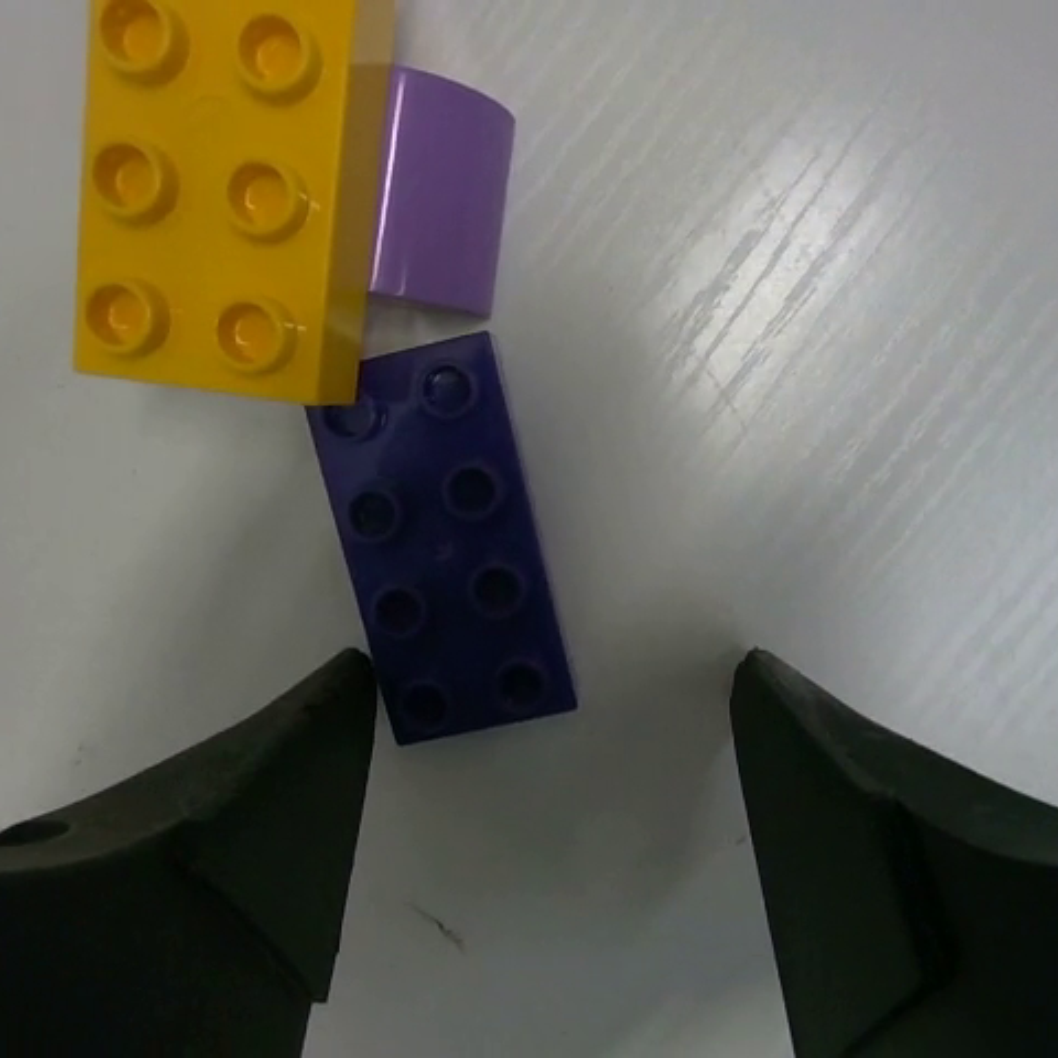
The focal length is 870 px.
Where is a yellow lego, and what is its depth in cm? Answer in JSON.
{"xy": [236, 111], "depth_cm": 10.4}
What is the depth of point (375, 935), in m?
0.158
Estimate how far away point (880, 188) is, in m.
0.137
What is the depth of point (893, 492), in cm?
14.4
